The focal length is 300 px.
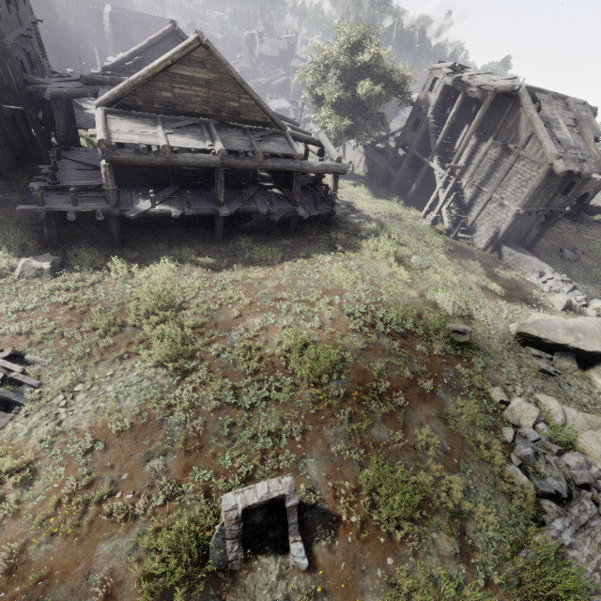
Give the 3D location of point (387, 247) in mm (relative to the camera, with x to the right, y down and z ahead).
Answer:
(4429, -2705, 15320)

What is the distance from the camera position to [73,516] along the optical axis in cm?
586

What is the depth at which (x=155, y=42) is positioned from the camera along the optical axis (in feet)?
61.2

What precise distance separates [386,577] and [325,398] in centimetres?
384

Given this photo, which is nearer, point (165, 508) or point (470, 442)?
point (165, 508)

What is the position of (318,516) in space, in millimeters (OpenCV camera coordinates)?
(373, 4415, 6129)

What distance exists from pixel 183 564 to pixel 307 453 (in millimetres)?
3128

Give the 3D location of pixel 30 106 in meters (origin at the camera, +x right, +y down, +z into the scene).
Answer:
(-14.05, -10.09, 15.63)

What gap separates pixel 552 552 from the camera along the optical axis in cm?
618

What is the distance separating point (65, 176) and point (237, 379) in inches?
530

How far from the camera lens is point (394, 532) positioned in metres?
6.09

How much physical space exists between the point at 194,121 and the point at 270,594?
1647 cm

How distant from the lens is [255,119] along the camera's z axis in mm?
15398

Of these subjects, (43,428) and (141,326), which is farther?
(141,326)

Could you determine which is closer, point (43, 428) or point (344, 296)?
point (43, 428)

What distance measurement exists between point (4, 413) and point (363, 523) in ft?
28.8

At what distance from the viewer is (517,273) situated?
65.7 ft

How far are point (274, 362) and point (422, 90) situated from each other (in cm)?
2634

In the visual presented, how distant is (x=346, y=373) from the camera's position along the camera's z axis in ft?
30.2

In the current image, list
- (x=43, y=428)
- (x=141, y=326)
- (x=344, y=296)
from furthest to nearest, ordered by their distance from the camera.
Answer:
(x=344, y=296) → (x=141, y=326) → (x=43, y=428)

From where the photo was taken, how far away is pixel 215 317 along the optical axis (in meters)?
11.1

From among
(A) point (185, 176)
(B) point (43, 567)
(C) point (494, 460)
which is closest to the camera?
(B) point (43, 567)

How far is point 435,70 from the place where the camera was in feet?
76.1
